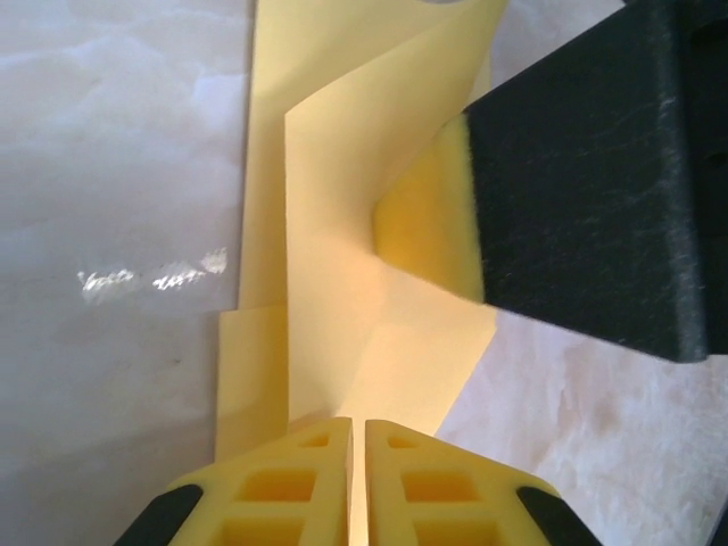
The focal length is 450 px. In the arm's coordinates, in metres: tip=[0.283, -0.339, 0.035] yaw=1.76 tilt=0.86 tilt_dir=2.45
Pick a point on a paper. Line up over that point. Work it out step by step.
Paper: at (362, 80)
Spot straight below the gripper: (305, 420)
Offset right in the image ≈ 0.017 m
Offset up in the image ≈ 0.090 m
Image right, in the arm's axes = (cos(yaw), sin(yaw)) = (cos(1.76), sin(1.76)) = (-0.188, 0.982)
Image up, in the arm's axes = (-sin(yaw), cos(yaw)) = (-0.982, -0.188)
Move = offset right · image right + offset up · image up = 0.017 · (-0.188, 0.982) + 0.090 · (-0.982, -0.188) = (-0.092, 0.000) m
Target = tip + move = (0.283, -0.339) + (-0.092, 0.000) = (0.191, -0.339) m
Length of the move = √((-0.092)² + 0.000²) = 0.092 m
Lined up to begin with (within 0.02 m)? 0.092 ≥ 0.02, so no
